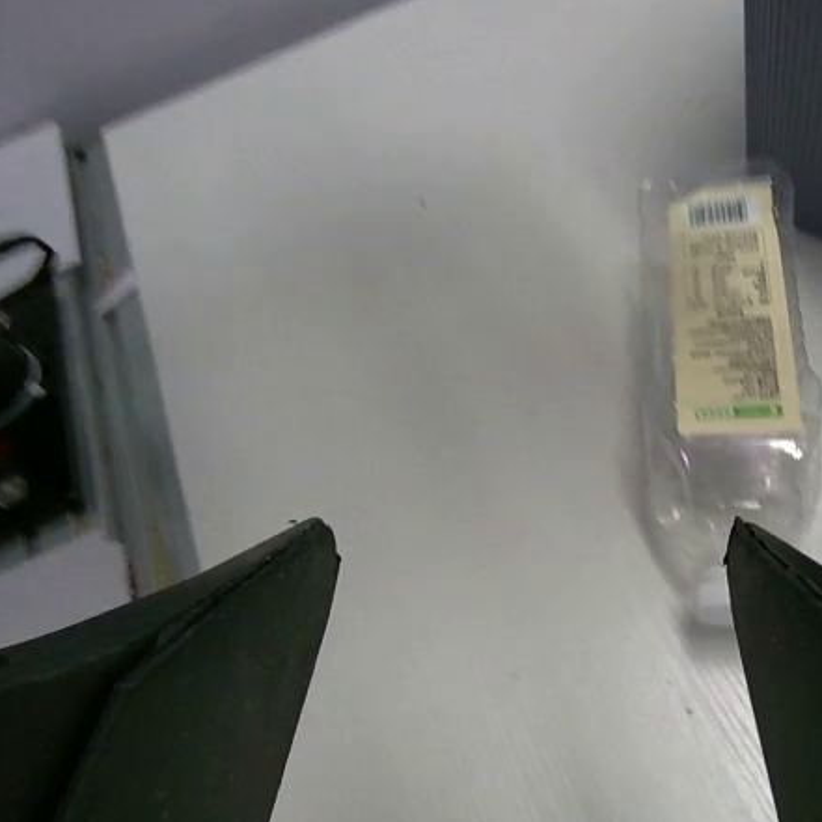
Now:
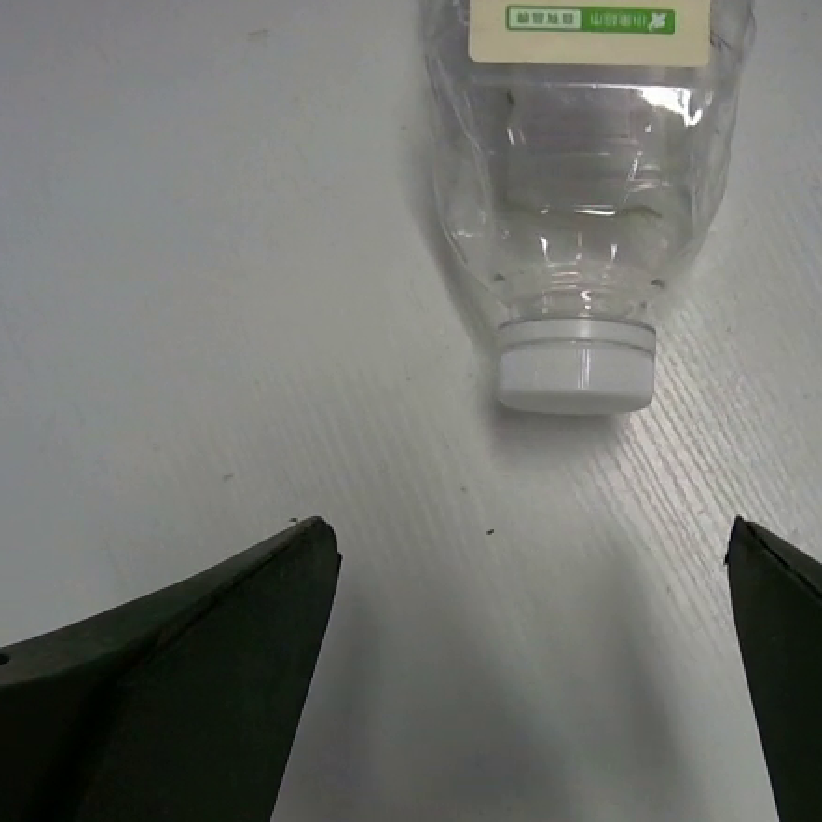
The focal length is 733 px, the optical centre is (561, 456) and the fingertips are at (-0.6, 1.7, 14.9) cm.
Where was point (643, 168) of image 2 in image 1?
[772, 482]
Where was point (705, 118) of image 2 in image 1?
[804, 454]
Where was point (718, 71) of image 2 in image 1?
[808, 431]
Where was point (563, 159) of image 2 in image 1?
[728, 480]
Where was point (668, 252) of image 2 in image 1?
[790, 526]
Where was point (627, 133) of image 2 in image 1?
[761, 465]
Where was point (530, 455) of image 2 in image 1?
[714, 659]
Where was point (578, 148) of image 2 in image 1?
[736, 474]
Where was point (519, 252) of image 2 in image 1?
[705, 530]
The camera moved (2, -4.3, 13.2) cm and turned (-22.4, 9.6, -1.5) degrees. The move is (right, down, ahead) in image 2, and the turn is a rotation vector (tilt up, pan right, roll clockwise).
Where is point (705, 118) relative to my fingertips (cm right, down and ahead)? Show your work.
In image 1: (804, 454)
Lens distortion: small
Corrected for the turn = (804, 454) rotated by (22.4, -9.6, 1.5) degrees = (690, 163)
Parallax in y = 163 - 118 = 45 px
Pixels from centre = 163 - 456 = -293 px
Depth = (focal length · move down - pixels from centre · move ahead) / parallax = (733 · (-4.3) - (-293) · 13.2) / 45 = (-3151.9 - (-3867.6)) / 45 = 715.7 / 45 = 15.9 cm
Right of the camera = (x - centre x) · depth / focal length = (705 - 561) · 15.9 / 733 = 3.1 cm
Down from the camera = (y - centre y) · depth / focal length = (118 - 456) · 15.9 / 733 = -7.3 cm
From the fingertips = (right, down, depth) - fingertips = (3.1, -7.3, 15.9) - (-0.6, 1.7, 14.9) = (3.7, -9.0, 1.0) cm
Between the fingers? no
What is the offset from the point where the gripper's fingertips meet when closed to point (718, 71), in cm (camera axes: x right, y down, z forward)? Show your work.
In image 1: (808, 431)
Lens distortion: small
Corrected for the turn = (808, 431) rotated by (22.4, -9.6, 1.5) degrees = (697, 137)
Parallax in y = 137 - 71 = 66 px
Pixels from centre = 137 - 456 = -319 px
Depth = (focal length · move down - pixels from centre · move ahead) / parallax = (733 · (-4.3) - (-319) · 13.2) / 66 = (-3151.9 - (-4210.8)) / 66 = 1058.9 / 66 = 16.0 cm
Right of the camera ≈ 3.5 cm
Down from the camera ≈ -8.5 cm
From the fingertips = (right, down, depth) - fingertips = (3.5, -8.5, 16.0) - (-0.6, 1.7, 14.9) = (4.1, -10.2, 1.1) cm
Between the fingers? no
